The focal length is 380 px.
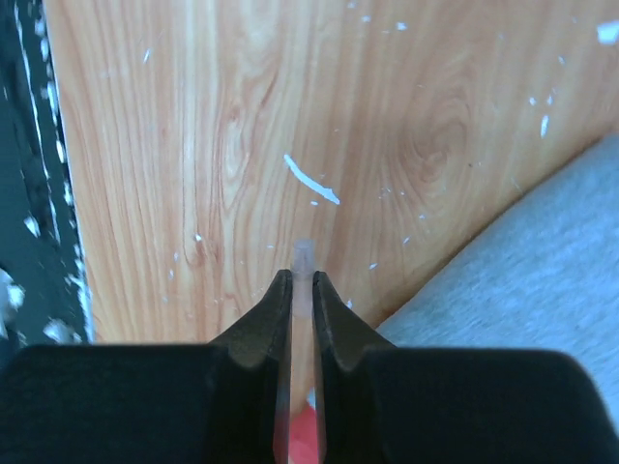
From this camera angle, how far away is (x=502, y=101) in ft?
0.53

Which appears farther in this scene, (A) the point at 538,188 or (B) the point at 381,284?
(B) the point at 381,284

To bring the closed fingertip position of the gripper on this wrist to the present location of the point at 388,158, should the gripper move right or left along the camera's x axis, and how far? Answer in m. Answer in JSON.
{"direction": "right", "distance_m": 0.043}

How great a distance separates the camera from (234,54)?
0.15m

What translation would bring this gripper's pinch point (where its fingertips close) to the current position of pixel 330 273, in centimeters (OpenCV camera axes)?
(1.8, 0.3, 4.4)

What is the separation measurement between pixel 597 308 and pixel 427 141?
0.10m

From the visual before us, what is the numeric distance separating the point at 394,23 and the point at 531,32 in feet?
0.18

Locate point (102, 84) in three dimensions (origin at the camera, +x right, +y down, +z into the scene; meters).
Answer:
(-0.085, -0.060, 0.155)

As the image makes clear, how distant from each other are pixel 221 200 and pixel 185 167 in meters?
0.02

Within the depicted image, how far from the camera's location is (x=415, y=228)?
184mm

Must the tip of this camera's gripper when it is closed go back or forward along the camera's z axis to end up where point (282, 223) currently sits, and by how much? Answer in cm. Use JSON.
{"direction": "forward", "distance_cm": 3.3}

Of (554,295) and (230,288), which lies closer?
(554,295)

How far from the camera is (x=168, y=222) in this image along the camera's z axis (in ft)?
0.59

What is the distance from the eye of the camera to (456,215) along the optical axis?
7.16 inches

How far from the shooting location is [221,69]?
0.504 feet

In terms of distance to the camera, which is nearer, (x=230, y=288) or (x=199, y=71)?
(x=199, y=71)

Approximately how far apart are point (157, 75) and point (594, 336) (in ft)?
0.73

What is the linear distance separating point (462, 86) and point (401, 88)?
2.6 cm

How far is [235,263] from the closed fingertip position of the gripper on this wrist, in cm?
5.0

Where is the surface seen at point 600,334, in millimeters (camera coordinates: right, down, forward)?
(131, 47, 167)

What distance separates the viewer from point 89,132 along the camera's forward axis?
0.533 feet

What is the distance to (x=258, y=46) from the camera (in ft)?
0.49

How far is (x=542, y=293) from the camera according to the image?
163mm

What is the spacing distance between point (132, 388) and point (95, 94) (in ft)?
0.53

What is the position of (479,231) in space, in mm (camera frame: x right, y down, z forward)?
(85, 1, 186)
